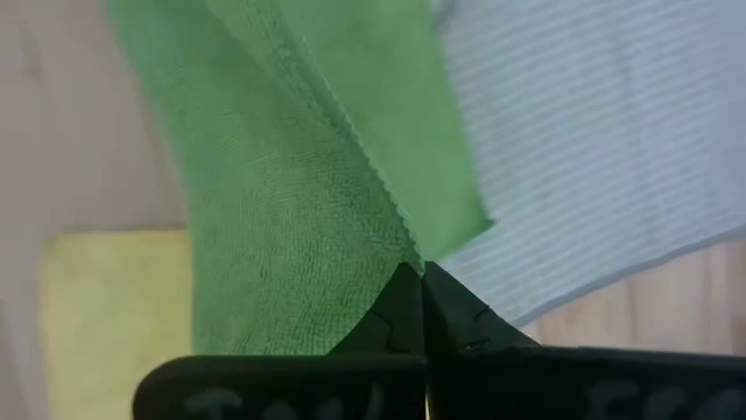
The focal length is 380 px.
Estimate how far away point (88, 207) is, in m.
0.19
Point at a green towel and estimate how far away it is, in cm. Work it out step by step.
Position in the image: (304, 105)
Edge pixels: (184, 184), (457, 116)
Apparent span = sqrt((457 - 184)^2 + (184 - 116)^2) = 281 px
Actual span: about 15.5 cm
Distance from the camera = focal length * actual span / apparent span = 380 * 15.5 / 281 = 21.0 cm
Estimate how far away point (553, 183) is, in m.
0.24
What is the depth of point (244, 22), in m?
0.19
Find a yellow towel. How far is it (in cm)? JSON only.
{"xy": [114, 274], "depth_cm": 19.5}
